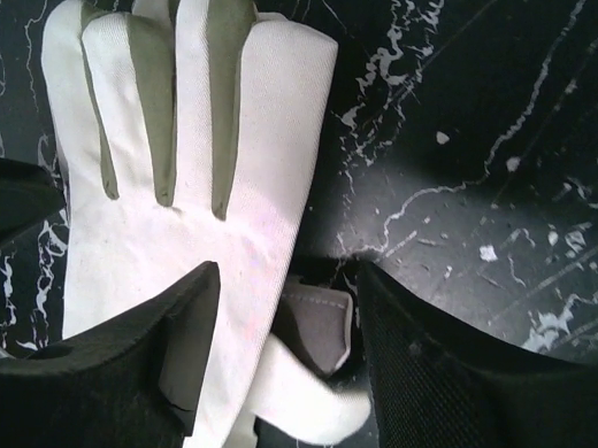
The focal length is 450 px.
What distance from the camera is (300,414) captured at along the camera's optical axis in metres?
0.194

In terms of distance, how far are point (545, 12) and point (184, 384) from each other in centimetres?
15.5

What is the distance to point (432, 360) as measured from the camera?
73 mm

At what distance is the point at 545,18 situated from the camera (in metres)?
0.145

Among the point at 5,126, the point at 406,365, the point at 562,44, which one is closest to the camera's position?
the point at 406,365

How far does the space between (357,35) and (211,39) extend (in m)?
0.055

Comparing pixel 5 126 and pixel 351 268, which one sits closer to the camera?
pixel 351 268

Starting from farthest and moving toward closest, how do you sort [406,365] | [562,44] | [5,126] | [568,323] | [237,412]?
1. [5,126]
2. [237,412]
3. [568,323]
4. [562,44]
5. [406,365]

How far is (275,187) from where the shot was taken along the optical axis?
16.8cm

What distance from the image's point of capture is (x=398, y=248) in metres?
0.191

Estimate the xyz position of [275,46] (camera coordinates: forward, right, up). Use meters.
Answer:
(0.148, -0.008, 0.059)

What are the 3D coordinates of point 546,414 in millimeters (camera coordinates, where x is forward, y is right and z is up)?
(44, 24, -19)

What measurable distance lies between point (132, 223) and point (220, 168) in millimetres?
69

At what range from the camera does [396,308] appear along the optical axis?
0.330 feet

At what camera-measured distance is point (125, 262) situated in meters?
0.234

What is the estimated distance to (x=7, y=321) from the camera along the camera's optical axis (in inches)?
13.14

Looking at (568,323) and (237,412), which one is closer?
(568,323)

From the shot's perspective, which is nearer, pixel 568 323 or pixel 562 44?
pixel 562 44

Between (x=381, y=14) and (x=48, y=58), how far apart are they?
0.480 ft

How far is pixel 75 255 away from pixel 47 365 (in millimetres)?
203

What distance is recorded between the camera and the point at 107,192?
0.220 meters

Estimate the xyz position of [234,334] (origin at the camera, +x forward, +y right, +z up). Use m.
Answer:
(0.193, -0.028, -0.047)

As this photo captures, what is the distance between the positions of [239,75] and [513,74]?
0.312 ft
